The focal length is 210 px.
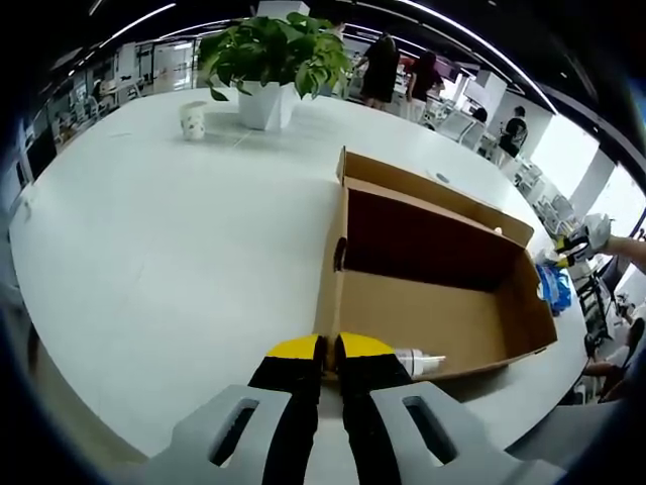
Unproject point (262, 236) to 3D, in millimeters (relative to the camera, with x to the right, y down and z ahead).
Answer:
(-82, -4, 250)

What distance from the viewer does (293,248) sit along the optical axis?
25.0 centimetres

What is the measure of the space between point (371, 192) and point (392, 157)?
37.0 centimetres

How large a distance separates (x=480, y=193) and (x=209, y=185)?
693mm

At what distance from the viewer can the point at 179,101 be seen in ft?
1.993

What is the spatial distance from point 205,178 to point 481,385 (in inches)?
19.89

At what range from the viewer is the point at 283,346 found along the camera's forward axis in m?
0.093

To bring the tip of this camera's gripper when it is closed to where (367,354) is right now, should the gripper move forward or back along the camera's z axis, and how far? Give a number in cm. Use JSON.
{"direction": "back", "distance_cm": 3.8}

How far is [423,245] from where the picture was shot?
0.221 m

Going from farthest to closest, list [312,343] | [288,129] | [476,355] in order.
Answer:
[288,129]
[476,355]
[312,343]

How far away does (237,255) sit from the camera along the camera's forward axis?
226 millimetres

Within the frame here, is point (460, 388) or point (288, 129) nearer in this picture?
point (460, 388)

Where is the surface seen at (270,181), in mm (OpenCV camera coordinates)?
(-97, -94, 324)

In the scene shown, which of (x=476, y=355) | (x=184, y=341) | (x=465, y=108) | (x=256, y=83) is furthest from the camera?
(x=465, y=108)

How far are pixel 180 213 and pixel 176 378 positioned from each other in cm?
21.3

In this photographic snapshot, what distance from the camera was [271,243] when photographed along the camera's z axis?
247 mm

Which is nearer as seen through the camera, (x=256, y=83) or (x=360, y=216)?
(x=360, y=216)

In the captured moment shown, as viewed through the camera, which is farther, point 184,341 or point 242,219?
point 242,219

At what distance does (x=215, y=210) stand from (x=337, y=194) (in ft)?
0.615

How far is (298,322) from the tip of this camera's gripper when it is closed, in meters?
0.080

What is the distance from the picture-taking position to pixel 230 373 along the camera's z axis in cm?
14.6

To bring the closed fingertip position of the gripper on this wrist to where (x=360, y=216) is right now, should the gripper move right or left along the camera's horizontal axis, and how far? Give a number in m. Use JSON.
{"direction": "right", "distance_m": 0.031}

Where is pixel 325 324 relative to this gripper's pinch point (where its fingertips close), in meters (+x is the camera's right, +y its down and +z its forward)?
(-0.001, 0.000, -0.003)

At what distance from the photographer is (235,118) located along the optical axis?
489mm

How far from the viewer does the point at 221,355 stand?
0.505 ft

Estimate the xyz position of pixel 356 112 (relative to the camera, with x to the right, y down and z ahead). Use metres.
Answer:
(0.104, -0.508, 0.739)

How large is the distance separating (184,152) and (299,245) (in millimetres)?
341
